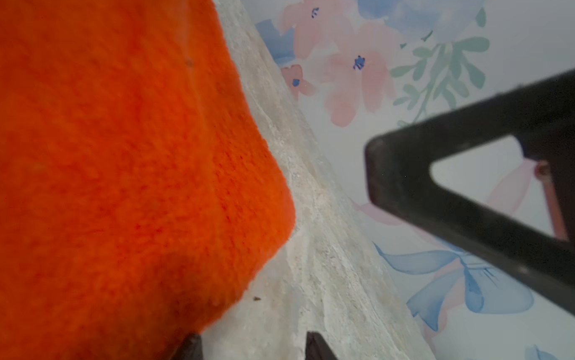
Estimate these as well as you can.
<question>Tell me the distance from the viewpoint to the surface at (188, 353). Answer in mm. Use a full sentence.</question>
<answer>The range from the camera to the surface at (188, 353) is 85 mm.</answer>
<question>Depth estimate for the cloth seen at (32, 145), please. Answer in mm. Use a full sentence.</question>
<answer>In this image, the depth of the cloth seen at (32, 145) is roughly 59 mm.</answer>
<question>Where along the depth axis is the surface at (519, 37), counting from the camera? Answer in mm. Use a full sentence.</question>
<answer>From the viewpoint of this photo, the surface at (519, 37) is 259 mm away.</answer>
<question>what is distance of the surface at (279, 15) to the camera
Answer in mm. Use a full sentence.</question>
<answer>Relative to the camera, the surface at (279, 15) sits at a depth of 310 mm.</answer>
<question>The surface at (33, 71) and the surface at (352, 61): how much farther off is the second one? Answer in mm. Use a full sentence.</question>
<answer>Relative to the camera, the surface at (352, 61) is deeper than the surface at (33, 71) by 249 mm.</answer>
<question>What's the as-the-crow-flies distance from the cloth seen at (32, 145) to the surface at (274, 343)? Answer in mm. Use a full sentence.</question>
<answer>The distance separating the cloth seen at (32, 145) and the surface at (274, 343) is roughly 125 mm.</answer>
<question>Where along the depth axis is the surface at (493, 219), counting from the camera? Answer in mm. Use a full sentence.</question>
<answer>The distance from the camera to the surface at (493, 219) is 70 mm.</answer>
